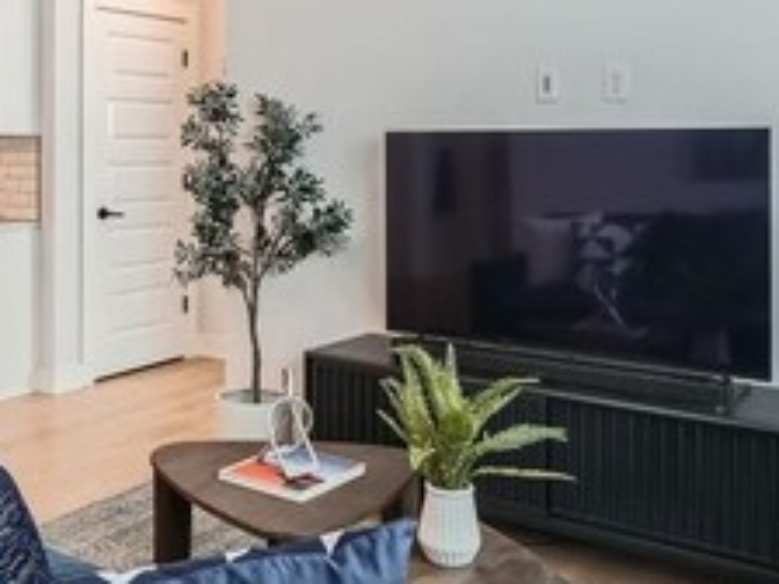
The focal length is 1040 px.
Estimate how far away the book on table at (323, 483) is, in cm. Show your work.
Endpoints: (218, 472), (363, 476)
True size: about 34.6 cm
Size in the image = sqrt((363 - 218)^2 + (476 - 472)^2) = 145 px
Distance = focal length * true size / size in the image = 1040 * 34.6 / 145 = 248.2 cm
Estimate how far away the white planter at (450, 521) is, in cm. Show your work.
Endpoints: (450, 488), (450, 569)
True size: about 15.6 cm
Size in the image = 569 - 488 = 81 px
Distance = focal length * true size / size in the image = 1040 * 15.6 / 81 = 200.3 cm
